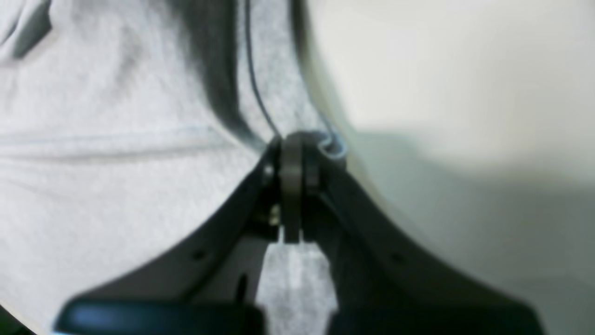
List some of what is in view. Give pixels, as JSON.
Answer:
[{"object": "t-shirt", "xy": [116, 117]}]

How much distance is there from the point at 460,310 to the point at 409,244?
0.024m

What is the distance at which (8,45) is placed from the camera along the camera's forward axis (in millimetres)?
164

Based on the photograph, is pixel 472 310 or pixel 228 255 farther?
pixel 228 255

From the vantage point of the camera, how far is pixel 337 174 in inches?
3.58

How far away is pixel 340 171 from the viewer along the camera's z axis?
9.3cm

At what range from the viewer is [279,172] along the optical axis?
9.3 centimetres

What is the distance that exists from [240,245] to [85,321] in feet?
0.110

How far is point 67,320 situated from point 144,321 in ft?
0.042

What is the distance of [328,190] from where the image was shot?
8.4cm

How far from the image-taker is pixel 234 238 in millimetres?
64

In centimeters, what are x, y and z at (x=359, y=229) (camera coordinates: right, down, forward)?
(1.6, 1.6, 6.7)

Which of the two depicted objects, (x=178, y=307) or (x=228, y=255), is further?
(x=228, y=255)

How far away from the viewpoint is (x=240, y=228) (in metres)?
0.068

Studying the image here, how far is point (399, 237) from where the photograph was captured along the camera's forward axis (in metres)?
0.065

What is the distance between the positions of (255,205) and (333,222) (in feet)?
0.081

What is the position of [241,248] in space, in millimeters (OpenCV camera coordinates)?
(-15, 21, 67)
